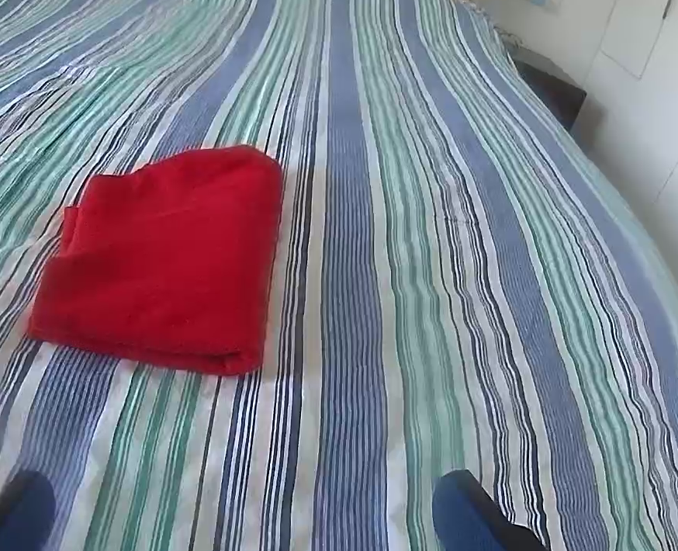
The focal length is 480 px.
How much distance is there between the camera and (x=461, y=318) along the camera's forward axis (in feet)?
1.45

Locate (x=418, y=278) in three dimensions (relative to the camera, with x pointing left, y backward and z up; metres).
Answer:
(-0.079, -0.465, -0.002)

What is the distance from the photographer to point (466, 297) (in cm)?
46.8

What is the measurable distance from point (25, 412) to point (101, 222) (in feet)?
0.57

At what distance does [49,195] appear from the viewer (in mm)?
419

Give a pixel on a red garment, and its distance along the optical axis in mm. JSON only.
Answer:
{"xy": [167, 261], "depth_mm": 336}

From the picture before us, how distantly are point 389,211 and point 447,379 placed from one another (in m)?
0.21

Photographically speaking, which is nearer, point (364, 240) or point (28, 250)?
point (28, 250)

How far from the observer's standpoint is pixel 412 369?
1.234 ft

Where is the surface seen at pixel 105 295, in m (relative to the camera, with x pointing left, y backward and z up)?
(0.163, -0.305, -0.011)

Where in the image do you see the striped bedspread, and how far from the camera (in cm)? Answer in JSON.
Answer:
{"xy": [427, 273], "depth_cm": 47.6}

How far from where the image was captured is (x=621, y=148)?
159.8 cm

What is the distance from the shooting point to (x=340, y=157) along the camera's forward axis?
1.949 ft

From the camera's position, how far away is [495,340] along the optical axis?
1.419 feet

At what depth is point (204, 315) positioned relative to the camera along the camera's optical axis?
1.026 feet

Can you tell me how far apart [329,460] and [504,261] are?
33.9cm

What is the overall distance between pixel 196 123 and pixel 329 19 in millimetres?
784

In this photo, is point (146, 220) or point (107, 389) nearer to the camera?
point (107, 389)

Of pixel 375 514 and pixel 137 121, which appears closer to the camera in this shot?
pixel 375 514
